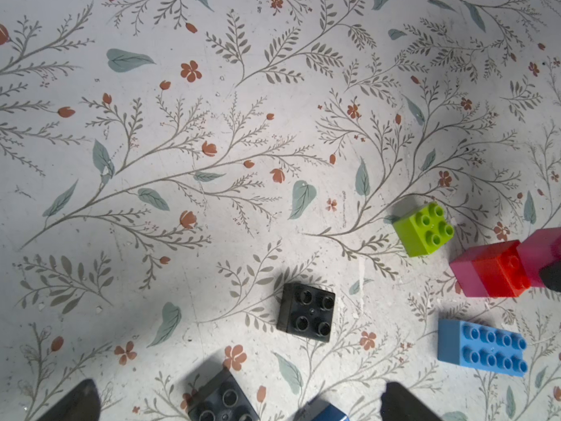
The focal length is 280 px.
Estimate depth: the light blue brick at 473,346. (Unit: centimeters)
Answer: 21.2 centimeters
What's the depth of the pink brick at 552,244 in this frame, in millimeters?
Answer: 193 millimeters
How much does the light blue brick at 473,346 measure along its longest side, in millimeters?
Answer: 69 millimeters
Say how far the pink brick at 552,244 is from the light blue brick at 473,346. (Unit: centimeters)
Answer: 8.6 centimeters
